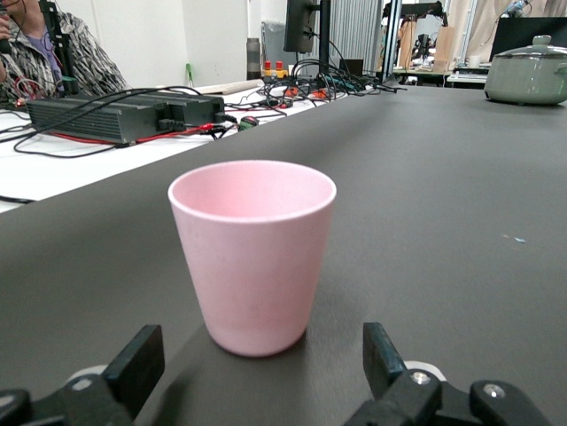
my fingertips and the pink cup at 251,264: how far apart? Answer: about 5.2 centimeters
